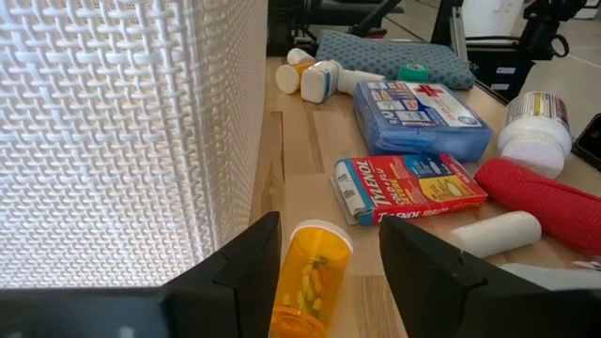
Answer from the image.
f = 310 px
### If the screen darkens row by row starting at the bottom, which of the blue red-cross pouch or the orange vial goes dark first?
the orange vial

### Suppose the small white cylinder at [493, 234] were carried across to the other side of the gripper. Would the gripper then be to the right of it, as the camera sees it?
yes

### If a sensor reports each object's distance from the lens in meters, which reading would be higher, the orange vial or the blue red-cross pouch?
the blue red-cross pouch

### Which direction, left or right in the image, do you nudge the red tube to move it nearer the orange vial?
left

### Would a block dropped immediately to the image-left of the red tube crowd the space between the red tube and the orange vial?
yes

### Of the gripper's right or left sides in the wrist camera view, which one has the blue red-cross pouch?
right

